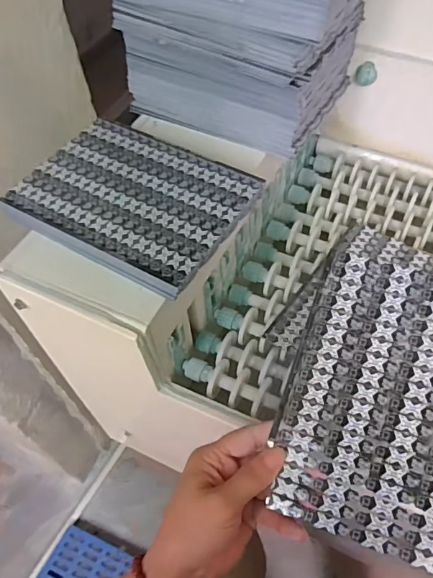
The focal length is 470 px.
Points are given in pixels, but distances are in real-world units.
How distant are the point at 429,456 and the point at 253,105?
34.7 cm

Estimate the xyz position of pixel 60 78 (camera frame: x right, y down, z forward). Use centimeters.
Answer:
(-22.9, -31.0, 75.6)

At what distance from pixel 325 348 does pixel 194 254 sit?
0.438 feet

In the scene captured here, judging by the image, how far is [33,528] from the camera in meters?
1.247

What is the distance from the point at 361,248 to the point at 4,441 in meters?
1.237

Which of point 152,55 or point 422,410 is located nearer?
point 422,410

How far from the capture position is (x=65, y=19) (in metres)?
0.730

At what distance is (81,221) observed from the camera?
1.396 ft

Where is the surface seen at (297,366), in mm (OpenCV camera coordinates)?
(60, 57, 340)

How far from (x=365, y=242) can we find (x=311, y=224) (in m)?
0.075

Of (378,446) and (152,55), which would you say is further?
(152,55)

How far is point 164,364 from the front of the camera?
17.37 inches

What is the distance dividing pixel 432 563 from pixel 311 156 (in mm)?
520

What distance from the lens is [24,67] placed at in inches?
27.23

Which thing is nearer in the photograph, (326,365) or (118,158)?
(326,365)

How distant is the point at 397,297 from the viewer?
338 millimetres

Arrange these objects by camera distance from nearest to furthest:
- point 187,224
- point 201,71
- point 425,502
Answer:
point 425,502 → point 187,224 → point 201,71

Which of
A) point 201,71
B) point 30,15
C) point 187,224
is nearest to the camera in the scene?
point 187,224

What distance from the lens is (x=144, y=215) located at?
16.85 inches

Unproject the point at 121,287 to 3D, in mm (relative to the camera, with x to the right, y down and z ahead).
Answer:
(-76, 0, 391)

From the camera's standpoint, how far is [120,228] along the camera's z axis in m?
0.420

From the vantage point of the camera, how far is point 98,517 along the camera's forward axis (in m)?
1.224

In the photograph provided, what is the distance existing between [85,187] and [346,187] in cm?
33.3
